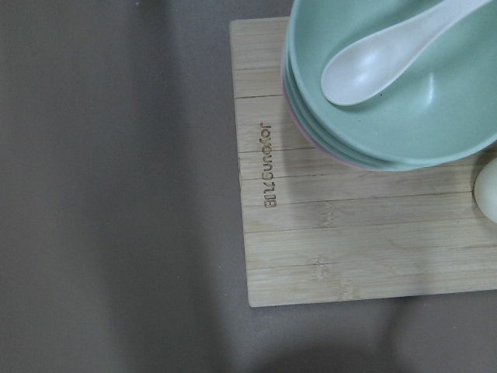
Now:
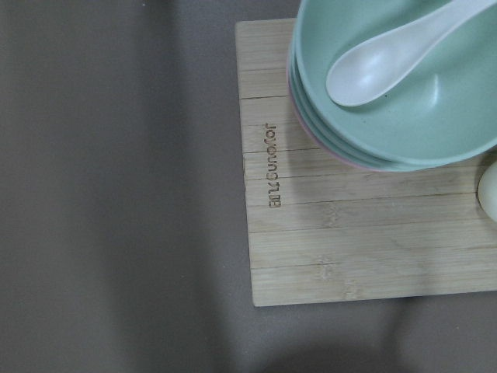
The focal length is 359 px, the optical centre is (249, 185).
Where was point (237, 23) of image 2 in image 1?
[231, 22]
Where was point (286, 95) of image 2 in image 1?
[281, 94]
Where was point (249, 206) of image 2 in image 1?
[244, 206]
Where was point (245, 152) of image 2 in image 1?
[240, 152]
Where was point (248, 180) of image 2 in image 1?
[243, 180]
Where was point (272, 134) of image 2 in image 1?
[267, 133]
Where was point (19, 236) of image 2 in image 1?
[12, 238]
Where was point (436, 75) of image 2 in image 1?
[431, 74]
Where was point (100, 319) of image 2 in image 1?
[95, 321]
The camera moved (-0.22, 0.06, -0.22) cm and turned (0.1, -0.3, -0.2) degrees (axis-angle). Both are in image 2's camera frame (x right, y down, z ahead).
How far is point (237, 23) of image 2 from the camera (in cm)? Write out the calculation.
In image 1: (231, 22)
Lens distortion: small
With the camera's turn undone = (231, 22) rotated by (-0.1, 0.3, 0.2) degrees = (233, 23)
Shift in x = 233 - 237 = -4 px, too small to triangulate
Depth: about 29.5 cm
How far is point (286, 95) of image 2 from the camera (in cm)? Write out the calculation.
In image 1: (281, 94)
Lens distortion: small
With the camera's turn undone = (281, 94) rotated by (-0.1, 0.3, 0.2) degrees = (283, 95)
Shift in x = 283 - 286 = -3 px, too small to triangulate
Depth: about 29.4 cm
